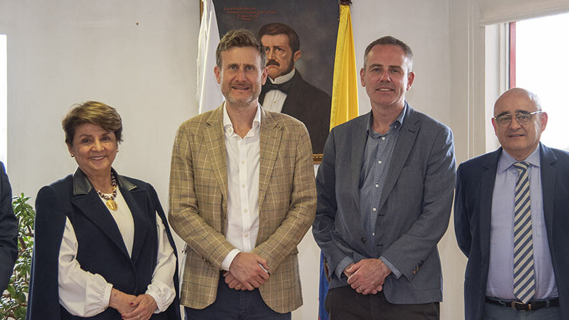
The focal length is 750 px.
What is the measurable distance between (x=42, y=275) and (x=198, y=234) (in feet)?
1.96

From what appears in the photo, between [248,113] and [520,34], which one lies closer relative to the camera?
[248,113]

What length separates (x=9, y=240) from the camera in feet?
9.58

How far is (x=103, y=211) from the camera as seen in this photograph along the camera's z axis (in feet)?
9.12

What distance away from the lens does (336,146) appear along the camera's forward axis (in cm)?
305

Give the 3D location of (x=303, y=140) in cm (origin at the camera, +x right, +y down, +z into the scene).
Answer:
(8, -8, 307)

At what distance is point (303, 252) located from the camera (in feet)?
15.1

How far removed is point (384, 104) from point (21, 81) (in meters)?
2.62

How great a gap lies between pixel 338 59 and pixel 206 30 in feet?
2.60

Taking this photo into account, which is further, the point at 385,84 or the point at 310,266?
the point at 310,266

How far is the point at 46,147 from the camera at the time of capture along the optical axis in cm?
459

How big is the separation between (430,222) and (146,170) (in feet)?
7.59

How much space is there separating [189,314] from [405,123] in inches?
44.7

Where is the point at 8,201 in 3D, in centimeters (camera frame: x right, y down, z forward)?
(-111, 16, 297)

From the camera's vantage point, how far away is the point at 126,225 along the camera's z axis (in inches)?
112

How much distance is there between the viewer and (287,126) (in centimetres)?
305

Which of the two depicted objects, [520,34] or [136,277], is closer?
[136,277]

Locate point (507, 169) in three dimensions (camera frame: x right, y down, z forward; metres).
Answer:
(0.90, 0.04, 3.05)

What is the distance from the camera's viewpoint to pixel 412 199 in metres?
2.85

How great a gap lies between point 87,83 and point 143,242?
2064 mm

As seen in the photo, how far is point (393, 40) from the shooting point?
298 centimetres
